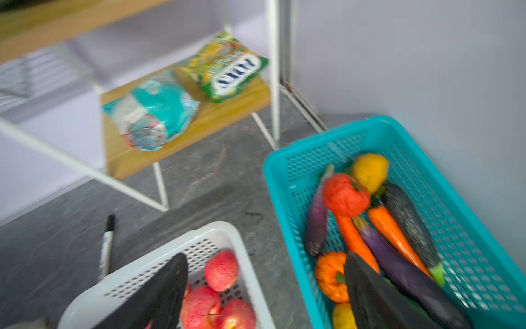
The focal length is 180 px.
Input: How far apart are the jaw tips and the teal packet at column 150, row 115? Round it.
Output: 28 cm.
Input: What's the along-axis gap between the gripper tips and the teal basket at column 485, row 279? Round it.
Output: 9 cm.
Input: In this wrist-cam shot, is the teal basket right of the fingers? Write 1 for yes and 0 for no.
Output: 1
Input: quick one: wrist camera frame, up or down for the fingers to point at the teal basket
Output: Down.
